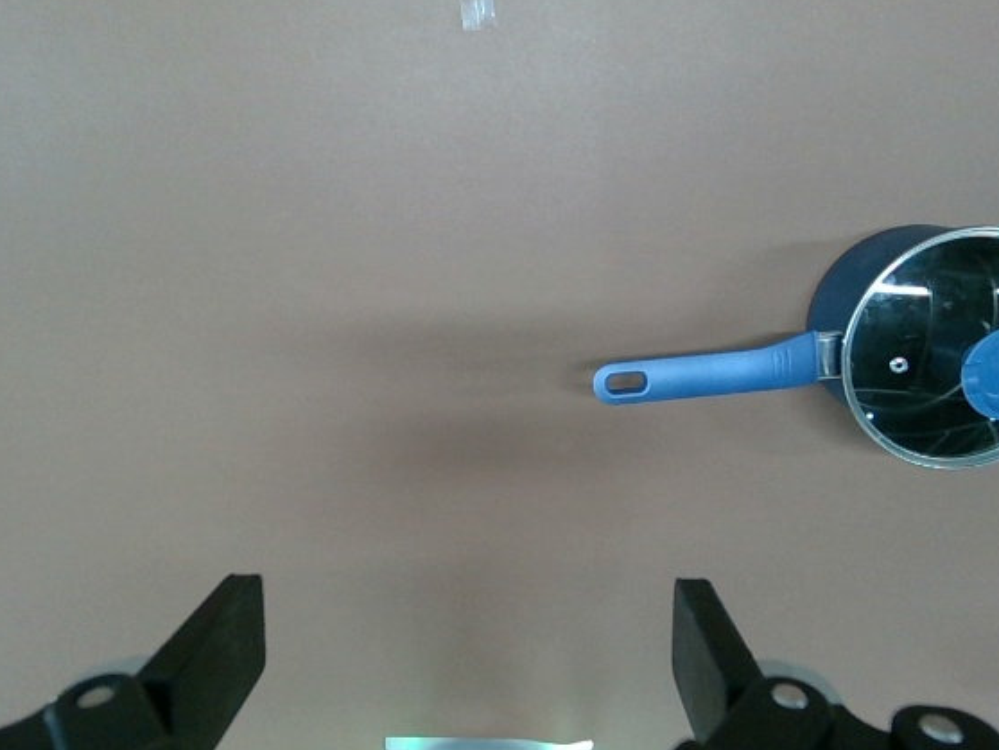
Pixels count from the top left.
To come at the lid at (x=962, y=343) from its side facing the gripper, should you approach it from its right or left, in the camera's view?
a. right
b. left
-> b
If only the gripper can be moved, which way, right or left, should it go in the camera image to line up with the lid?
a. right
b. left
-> a
